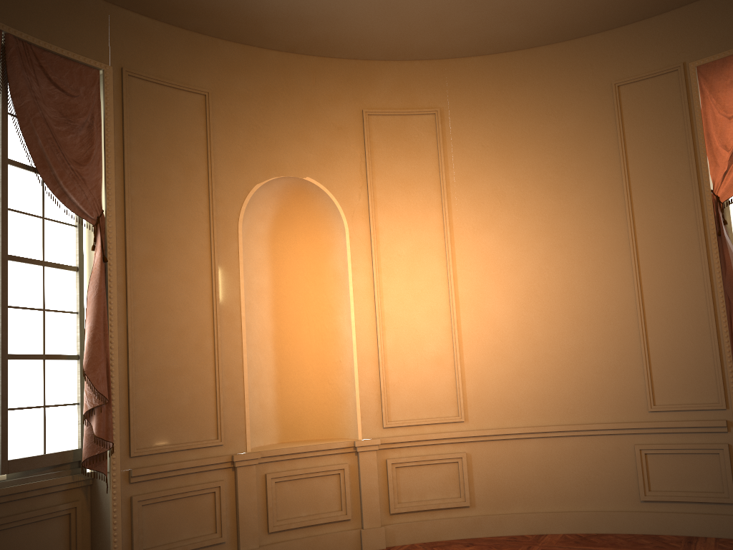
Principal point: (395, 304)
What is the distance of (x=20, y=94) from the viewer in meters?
4.05

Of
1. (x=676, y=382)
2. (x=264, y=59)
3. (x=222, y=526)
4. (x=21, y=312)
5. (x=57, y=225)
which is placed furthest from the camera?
(x=264, y=59)

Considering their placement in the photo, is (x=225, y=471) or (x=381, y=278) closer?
(x=225, y=471)

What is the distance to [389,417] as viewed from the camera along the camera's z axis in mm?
5410

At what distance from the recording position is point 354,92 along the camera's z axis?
571 cm

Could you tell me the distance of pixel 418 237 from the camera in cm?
565

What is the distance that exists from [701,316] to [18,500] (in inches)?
198

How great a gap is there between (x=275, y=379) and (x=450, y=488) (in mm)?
1784

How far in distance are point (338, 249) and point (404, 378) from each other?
128 cm

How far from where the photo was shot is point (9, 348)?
392 centimetres

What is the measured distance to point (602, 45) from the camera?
5556 millimetres

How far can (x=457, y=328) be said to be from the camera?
5548 mm

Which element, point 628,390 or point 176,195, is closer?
point 176,195

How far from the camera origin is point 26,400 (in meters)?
4.00

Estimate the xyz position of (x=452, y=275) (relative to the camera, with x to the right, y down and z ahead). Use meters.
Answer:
(0.50, -0.26, 5.60)

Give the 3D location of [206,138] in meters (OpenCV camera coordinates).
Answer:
(-1.51, -1.32, 5.07)

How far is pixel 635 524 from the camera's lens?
5.13 metres

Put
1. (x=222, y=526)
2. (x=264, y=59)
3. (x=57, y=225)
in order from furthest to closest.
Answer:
1. (x=264, y=59)
2. (x=222, y=526)
3. (x=57, y=225)

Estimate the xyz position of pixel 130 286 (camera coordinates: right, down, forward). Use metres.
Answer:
(-1.88, -0.12, 4.50)

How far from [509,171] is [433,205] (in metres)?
0.75

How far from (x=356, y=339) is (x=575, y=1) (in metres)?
3.26

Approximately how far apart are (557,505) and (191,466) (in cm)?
298

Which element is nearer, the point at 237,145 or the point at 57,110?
the point at 57,110
